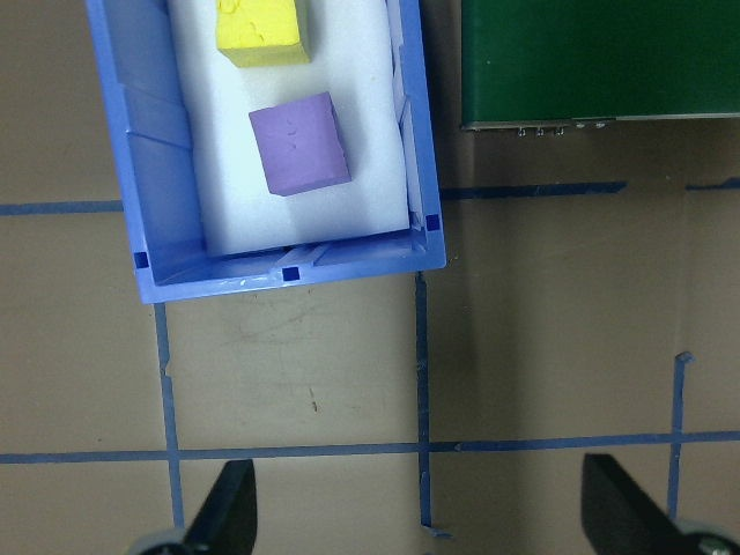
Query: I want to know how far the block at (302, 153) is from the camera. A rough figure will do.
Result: 38 centimetres
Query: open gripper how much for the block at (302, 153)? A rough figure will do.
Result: 6 centimetres
